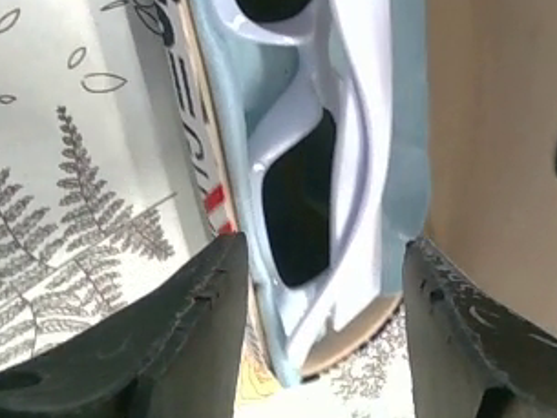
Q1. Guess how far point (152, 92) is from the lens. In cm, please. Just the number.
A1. 15.9

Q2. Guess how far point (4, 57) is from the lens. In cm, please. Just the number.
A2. 13.5

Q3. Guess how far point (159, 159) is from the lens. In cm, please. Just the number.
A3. 16.7

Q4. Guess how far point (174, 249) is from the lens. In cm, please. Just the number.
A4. 18.0

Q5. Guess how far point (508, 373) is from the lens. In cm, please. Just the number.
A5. 7.9

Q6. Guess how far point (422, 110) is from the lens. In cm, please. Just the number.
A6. 16.5

